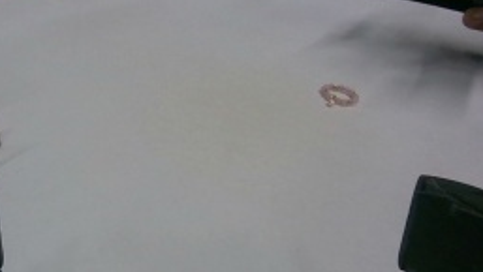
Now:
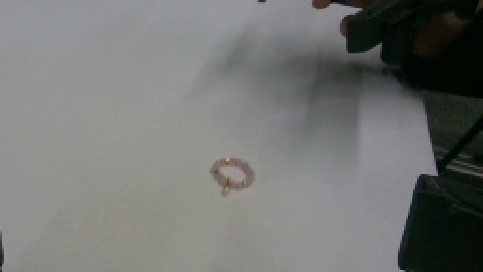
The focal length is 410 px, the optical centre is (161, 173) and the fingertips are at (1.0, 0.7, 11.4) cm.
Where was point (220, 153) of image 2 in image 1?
[330, 81]
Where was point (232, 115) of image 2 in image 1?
[345, 63]
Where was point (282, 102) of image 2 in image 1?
[396, 65]
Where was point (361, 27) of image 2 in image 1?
out of view
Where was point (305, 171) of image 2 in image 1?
[409, 108]
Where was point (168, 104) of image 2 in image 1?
[287, 48]
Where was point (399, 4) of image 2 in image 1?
out of view
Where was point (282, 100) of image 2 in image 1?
[396, 64]
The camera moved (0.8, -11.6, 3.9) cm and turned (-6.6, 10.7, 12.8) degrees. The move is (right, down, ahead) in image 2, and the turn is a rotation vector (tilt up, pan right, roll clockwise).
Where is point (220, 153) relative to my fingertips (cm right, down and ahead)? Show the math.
Match in image 1: (330, 81)
Lens distortion: small
With the camera's turn undone = (330, 81) rotated by (6.6, -10.7, -12.8) degrees = (222, 10)
Shift in y = 10 − 153 = -143 px
Pixels from centre = 10 − 173 = -163 px
Depth = (focal length × move down − pixels from centre × move ahead) / shift = (410 × (-11.6) − (-163) × 3.9) / (-143) = (-4756 − (-635.7)) / (-143) = -4120.3 / (-143) = 28.8 cm
Right of the camera = (x − centre x) × depth / focal length = (220 − 161) × 28.8 / 410 = 4.1 cm
Down from the camera = (y − centre y) × depth / focal length = (153 − 173) × 28.8 / 410 = -1.4 cm
Offset = (right, down, depth) − fingertips = (4.1, -1.4, 28.8) − (1.0, 0.7, 11.4) = (3.1, -2.1, 17.4) cm
Between the fingers? no
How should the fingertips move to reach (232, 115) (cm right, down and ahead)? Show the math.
Match in image 1: (345, 63)
Lens distortion: small
With the camera's turn undone = (345, 63) rotated by (6.6, -10.7, -12.8) degrees = (232, -11)
Shift in y = -11 − 115 = -126 px
Pixels from centre = -11 − 173 = -184 px
Depth = (focal length × move down − pixels from centre × move ahead) / shift = (410 × (-11.6) − (-184) × 3.9) / (-126) = (-4756 − (-717.6)) / (-126) = -4038.4 / (-126) = 32.1 cm
Right of the camera = (x − centre x) × depth / focal length = (232 − 161) × 32.1 / 410 = 5.6 cm
Down from the camera = (y − centre y) × depth / focal length = (115 − 173) × 32.1 / 410 = -4.5 cm
Offset = (right, down, depth) − fingertips = (5.6, -4.5, 32.1) − (1.0, 0.7, 11.4) = (4.6, -5.2, 20.7) cm
Between the fingers? no
